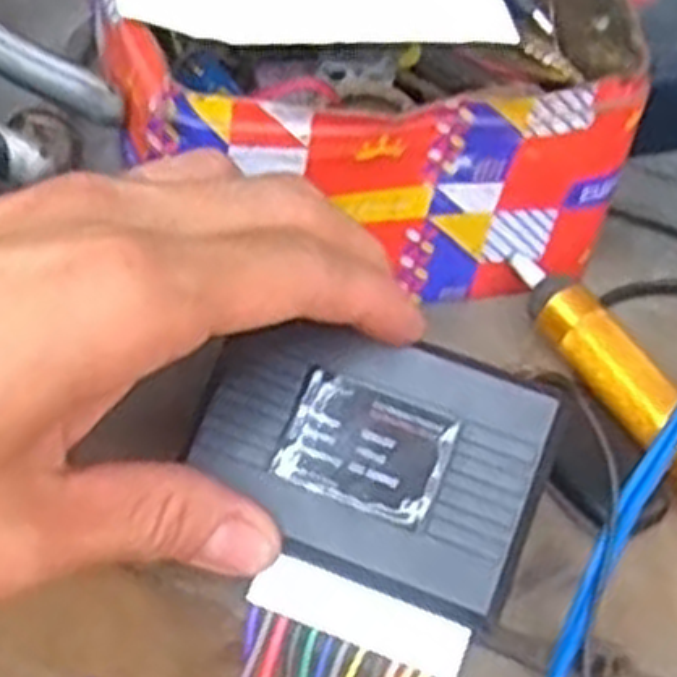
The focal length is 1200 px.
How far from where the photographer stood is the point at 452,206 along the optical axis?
361mm

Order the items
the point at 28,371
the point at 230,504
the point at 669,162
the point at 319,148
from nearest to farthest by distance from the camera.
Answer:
the point at 28,371 < the point at 230,504 < the point at 319,148 < the point at 669,162

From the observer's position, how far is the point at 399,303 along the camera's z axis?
28.6cm

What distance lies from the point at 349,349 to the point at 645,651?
0.107 m

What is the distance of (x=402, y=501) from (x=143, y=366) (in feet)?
0.272

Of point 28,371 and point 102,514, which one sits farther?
point 102,514

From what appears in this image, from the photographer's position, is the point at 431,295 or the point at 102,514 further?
the point at 431,295

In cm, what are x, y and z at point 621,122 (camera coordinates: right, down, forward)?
(8.3, -6.4, 35.2)

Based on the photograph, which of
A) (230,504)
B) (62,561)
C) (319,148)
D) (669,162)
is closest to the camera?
(62,561)

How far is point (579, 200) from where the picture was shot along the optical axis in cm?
36.9

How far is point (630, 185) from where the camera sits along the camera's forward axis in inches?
17.14

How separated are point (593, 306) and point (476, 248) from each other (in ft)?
0.134

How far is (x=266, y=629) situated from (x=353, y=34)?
171 millimetres

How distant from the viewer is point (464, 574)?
284 mm

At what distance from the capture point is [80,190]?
0.245m

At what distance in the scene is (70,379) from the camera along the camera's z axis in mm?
226

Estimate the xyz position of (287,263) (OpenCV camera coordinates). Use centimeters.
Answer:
(-1.1, -1.6, 25.3)

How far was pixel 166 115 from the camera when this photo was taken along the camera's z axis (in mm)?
319

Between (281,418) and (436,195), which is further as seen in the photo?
(436,195)

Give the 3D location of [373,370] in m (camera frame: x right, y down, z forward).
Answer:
(0.009, 0.008, 0.298)

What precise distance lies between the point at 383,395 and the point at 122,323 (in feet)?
0.291

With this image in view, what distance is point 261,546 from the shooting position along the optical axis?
28.5 cm
